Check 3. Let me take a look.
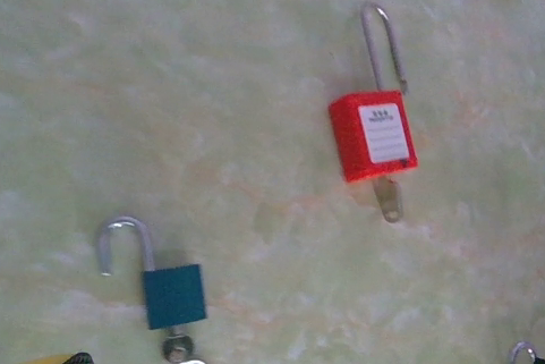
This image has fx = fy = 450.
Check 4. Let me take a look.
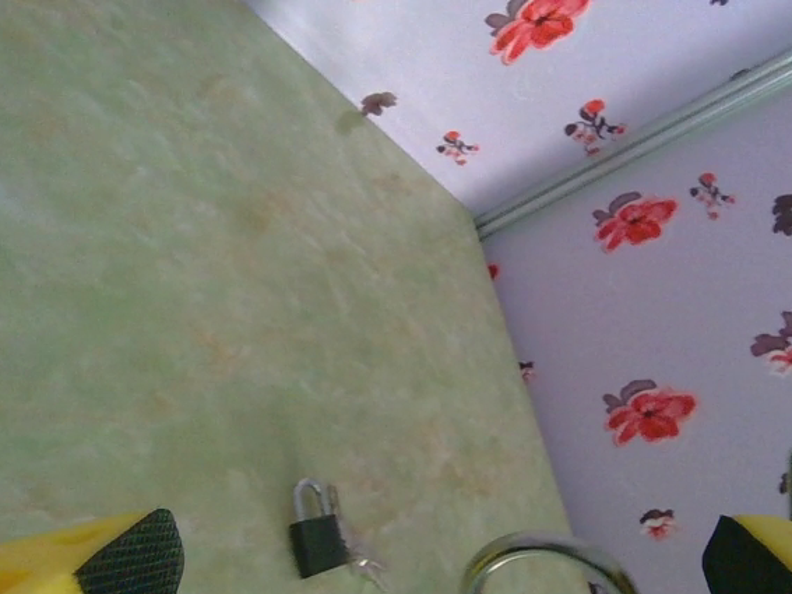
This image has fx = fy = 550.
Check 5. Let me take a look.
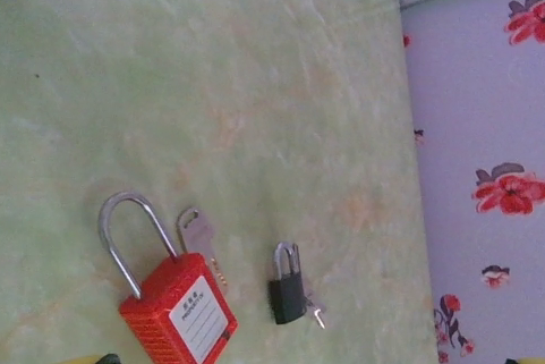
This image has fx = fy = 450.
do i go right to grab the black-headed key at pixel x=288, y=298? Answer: Nope
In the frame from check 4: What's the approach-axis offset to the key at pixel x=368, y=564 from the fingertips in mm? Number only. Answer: 155
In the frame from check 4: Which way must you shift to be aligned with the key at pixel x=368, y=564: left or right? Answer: left
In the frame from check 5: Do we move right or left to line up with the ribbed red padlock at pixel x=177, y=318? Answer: left
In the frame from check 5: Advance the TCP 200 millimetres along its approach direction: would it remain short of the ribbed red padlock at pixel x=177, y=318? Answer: Nope
